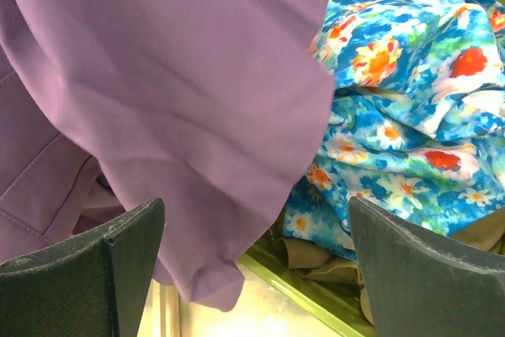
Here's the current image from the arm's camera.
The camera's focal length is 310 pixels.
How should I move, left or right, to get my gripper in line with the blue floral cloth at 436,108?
right
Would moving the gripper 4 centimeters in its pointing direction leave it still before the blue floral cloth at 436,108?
yes
